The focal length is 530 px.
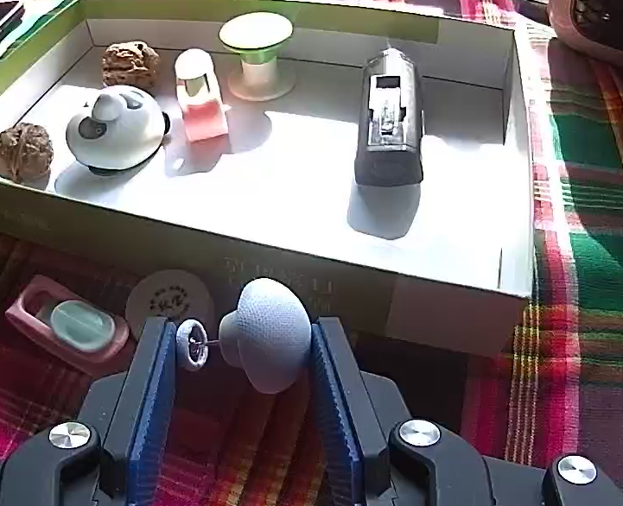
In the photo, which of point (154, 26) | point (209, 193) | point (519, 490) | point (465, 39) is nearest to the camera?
point (519, 490)

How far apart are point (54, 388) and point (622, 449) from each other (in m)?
0.19

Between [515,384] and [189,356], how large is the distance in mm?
102

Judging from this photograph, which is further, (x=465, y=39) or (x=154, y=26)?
(x=154, y=26)

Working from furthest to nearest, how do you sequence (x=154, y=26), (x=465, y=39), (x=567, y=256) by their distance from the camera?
(x=154, y=26), (x=465, y=39), (x=567, y=256)

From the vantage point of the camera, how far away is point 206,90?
22.1 centimetres

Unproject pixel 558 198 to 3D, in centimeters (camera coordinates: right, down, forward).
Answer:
(10.4, -2.0, 20.4)

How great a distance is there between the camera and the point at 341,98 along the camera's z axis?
243mm

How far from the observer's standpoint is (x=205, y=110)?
214 mm

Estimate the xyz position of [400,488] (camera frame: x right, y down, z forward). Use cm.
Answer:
(1.5, 3.7, 7.7)

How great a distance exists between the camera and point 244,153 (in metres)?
0.22

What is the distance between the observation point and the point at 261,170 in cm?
21.5

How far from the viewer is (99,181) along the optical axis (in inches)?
8.43

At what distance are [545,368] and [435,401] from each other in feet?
0.13

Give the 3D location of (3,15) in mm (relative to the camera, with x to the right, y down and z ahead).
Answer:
(-220, -170, 308)

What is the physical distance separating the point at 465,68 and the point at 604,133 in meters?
0.08

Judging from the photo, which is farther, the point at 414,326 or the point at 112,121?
the point at 112,121

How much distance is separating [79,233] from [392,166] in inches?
4.62

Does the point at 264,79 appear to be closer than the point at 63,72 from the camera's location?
Yes

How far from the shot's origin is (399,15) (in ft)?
0.75

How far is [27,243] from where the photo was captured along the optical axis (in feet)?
0.64

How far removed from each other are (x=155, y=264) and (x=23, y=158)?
0.277 feet

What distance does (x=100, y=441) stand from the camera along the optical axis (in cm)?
7.8
